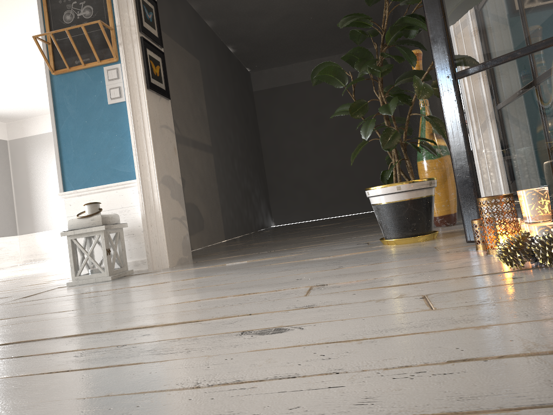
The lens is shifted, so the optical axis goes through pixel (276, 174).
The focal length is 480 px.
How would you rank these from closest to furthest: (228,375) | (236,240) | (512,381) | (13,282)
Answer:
1. (512,381)
2. (228,375)
3. (13,282)
4. (236,240)

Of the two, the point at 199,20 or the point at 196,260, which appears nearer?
the point at 196,260

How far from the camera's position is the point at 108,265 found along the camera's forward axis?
9.18ft

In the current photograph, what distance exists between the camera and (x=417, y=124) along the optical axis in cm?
665

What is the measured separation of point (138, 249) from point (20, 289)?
860 millimetres

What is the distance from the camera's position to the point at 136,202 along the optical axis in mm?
3129

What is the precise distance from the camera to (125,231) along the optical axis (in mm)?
3133

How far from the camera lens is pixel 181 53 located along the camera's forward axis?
5375mm

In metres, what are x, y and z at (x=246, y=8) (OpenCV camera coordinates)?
(-0.40, -2.23, 6.39)

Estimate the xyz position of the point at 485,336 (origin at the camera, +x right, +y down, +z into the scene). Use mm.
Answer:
(326, 253, 746)

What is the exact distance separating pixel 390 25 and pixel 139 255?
6.25m

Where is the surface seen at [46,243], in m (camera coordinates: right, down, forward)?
(-4.74, 1.41, 9.85)

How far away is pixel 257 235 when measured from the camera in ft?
19.8

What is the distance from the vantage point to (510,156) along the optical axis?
5.63 feet

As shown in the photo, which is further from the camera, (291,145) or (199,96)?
(291,145)

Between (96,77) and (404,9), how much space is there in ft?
14.1

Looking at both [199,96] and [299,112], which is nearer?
[199,96]

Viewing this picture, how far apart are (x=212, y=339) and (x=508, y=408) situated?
64cm

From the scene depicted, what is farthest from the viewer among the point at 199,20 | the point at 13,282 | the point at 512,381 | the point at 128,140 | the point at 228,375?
the point at 199,20

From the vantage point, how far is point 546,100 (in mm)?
1602

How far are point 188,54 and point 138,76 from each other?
8.52 feet

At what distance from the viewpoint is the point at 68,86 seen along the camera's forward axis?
326 cm

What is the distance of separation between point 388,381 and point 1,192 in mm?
10750
